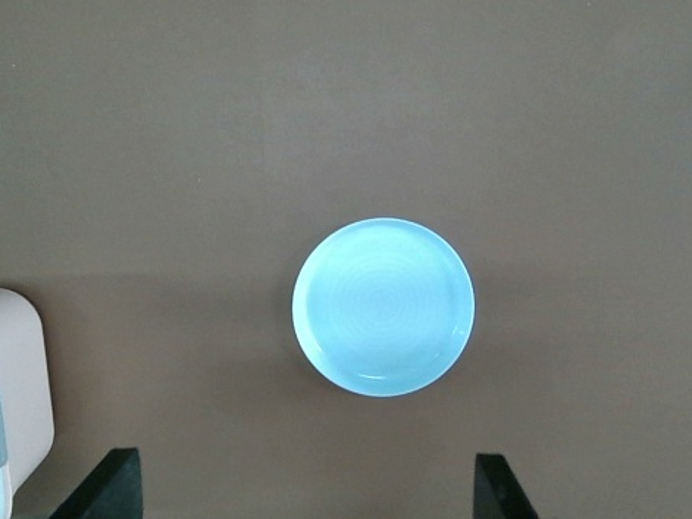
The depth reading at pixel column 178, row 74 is 56.3 cm.
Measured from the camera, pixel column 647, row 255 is 58.8 cm away.
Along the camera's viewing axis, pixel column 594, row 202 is 58.1 cm out.
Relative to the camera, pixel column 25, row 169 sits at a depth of 57.3 cm.
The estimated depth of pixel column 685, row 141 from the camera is 57.4 cm.
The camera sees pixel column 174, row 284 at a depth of 58.8 cm.
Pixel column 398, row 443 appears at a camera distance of 61.0 cm.
